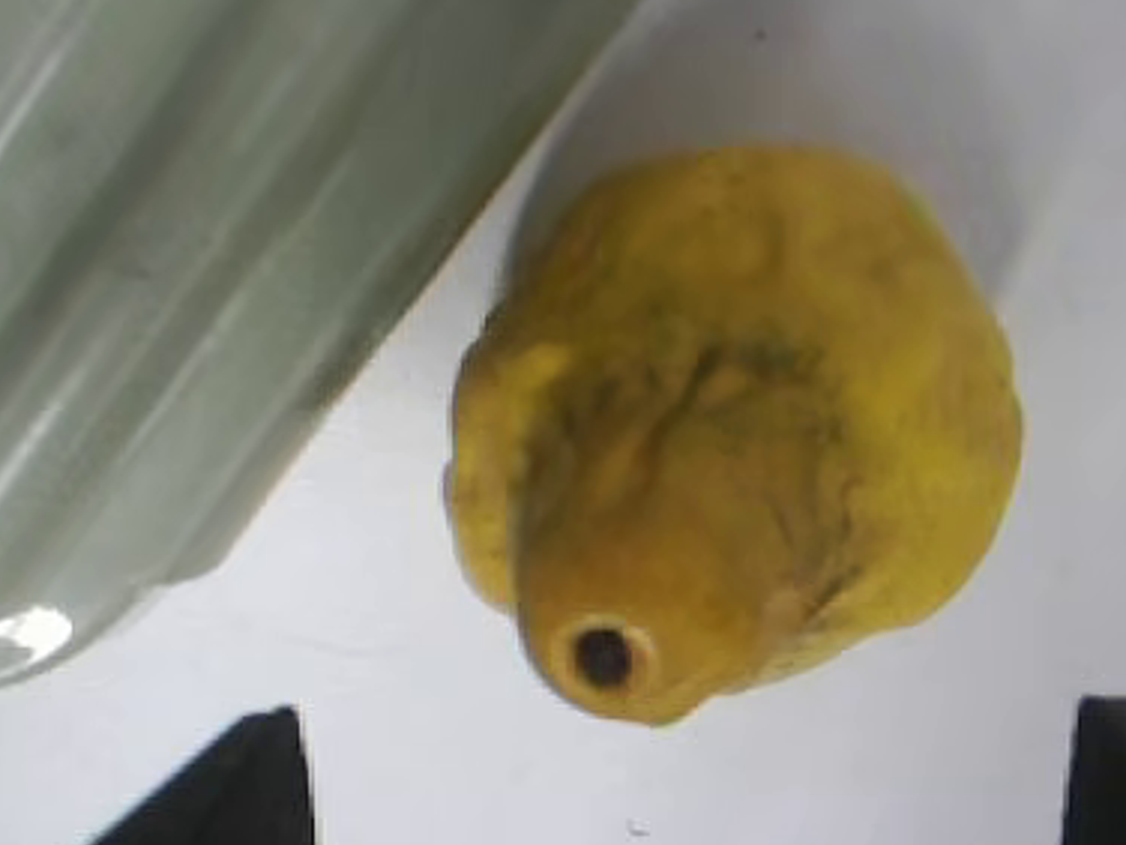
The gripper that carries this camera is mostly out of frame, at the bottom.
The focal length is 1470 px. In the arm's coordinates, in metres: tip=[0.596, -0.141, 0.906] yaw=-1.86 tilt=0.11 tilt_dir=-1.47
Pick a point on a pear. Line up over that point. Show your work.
Pear: pixel (747, 435)
Going straight down, the gripper lands at: (669, 711)
Gap right in the picture ~ 0.010 m
Gap up in the picture ~ 0.021 m
Picture right, in the arm's axes = (cos(yaw), sin(yaw)) = (cos(-1.86), sin(-1.86)) = (-0.285, -0.958)
Picture up, in the arm's axes = (-sin(yaw), cos(yaw)) = (0.958, -0.285)
Move = gap right * picture right + gap up * picture up = 0.010 * (-0.285, -0.958) + 0.021 * (0.958, -0.285) = (0.017, -0.016) m
Goal = tip + move = (0.596, -0.141) + (0.017, -0.016) = (0.613, -0.157) m
Length of the move = sqrt(0.017**2 + (-0.016)**2) = 0.023 m
Already lined up (within 0.02 m)? 0.023 >= 0.02, so no
